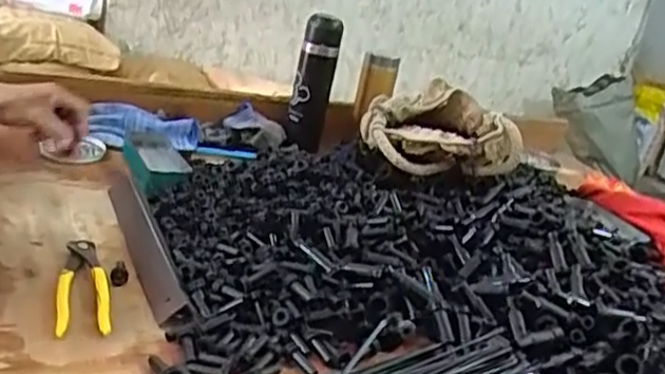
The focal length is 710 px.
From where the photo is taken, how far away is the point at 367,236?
0.86 meters

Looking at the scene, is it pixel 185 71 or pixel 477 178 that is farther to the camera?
pixel 185 71

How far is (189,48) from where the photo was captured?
265.7cm

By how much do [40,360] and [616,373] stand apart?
0.52 metres

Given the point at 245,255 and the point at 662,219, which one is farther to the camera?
the point at 662,219

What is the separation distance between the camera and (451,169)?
3.562 ft

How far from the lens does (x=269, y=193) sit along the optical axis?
89.5 cm

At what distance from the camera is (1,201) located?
2.693ft

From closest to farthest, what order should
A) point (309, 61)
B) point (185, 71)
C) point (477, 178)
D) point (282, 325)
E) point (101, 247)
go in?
1. point (282, 325)
2. point (101, 247)
3. point (477, 178)
4. point (309, 61)
5. point (185, 71)

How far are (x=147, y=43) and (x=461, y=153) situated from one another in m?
1.81

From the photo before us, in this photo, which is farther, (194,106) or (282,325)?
(194,106)

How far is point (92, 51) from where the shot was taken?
2270 mm

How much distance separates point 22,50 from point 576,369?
2.03m

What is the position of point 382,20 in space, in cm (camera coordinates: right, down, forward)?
(20.4, -67.8, 288.8)

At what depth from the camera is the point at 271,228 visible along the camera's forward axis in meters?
0.84

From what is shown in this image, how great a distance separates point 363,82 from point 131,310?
0.66m

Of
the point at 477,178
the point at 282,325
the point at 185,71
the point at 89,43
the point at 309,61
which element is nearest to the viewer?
the point at 282,325

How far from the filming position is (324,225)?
34.04 inches

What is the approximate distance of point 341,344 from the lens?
0.69 m

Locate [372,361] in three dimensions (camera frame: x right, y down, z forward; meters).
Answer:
(0.039, 0.171, 0.692)

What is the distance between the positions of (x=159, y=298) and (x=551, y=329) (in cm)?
39.5

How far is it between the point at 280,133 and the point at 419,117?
0.23 metres

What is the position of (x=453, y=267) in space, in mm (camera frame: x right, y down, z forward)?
(150, 100, 881)
